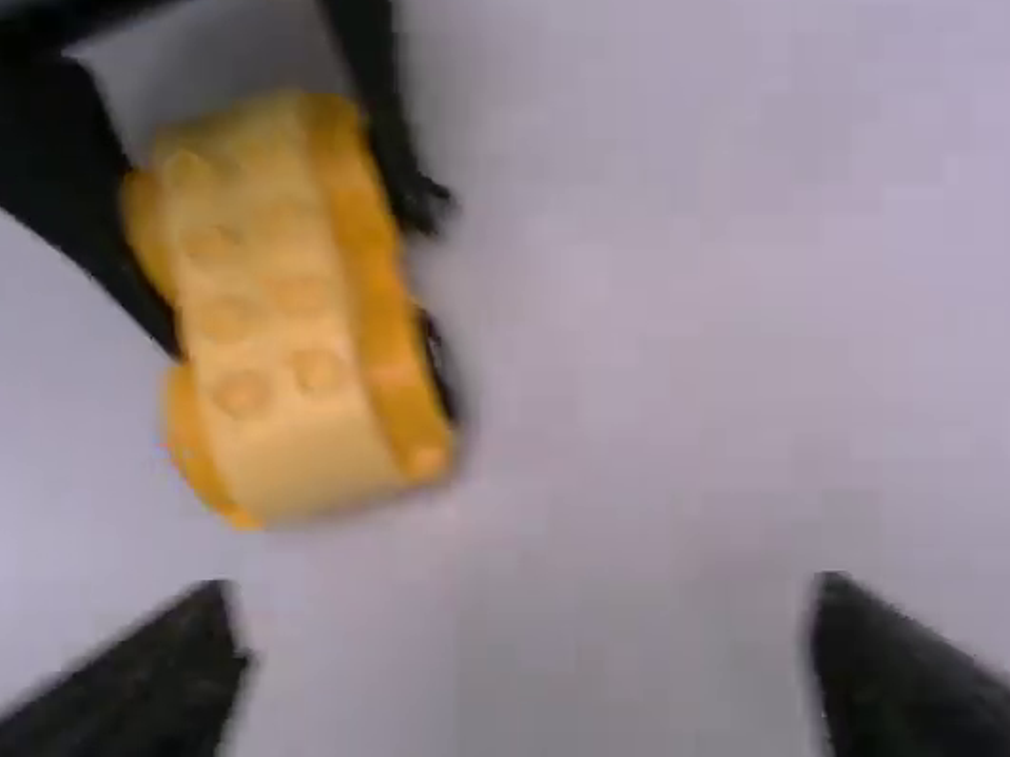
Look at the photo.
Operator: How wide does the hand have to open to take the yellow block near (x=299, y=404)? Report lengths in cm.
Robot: 5
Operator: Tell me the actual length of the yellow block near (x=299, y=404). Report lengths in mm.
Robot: 87
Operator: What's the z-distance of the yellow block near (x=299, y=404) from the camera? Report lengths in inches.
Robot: 6
